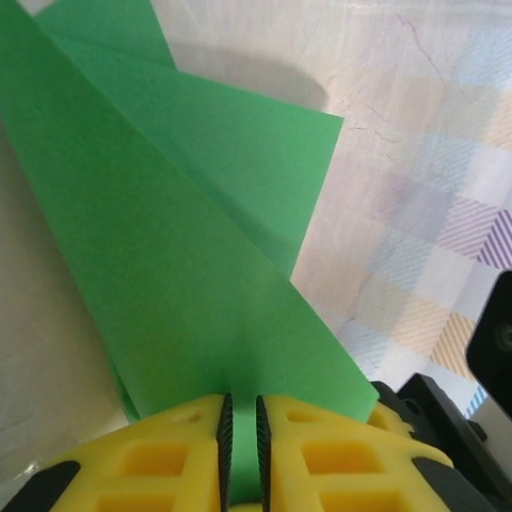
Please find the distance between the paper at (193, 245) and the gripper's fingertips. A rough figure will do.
4 centimeters
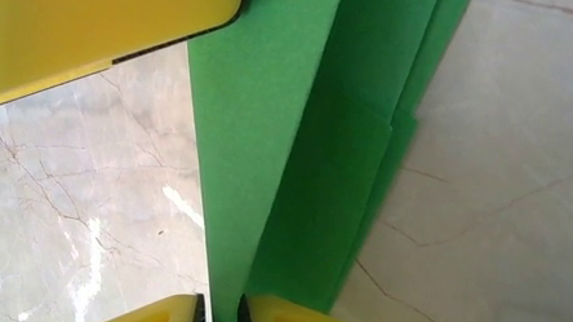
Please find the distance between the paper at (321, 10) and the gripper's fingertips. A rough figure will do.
6 centimeters
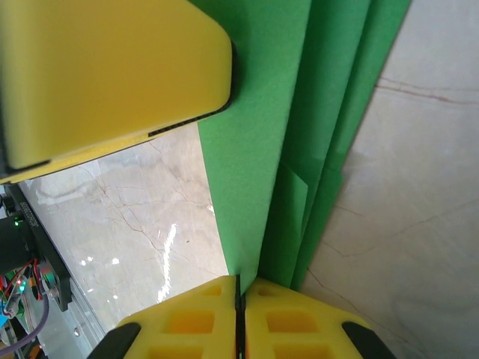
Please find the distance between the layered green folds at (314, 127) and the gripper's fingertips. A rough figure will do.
6 centimeters
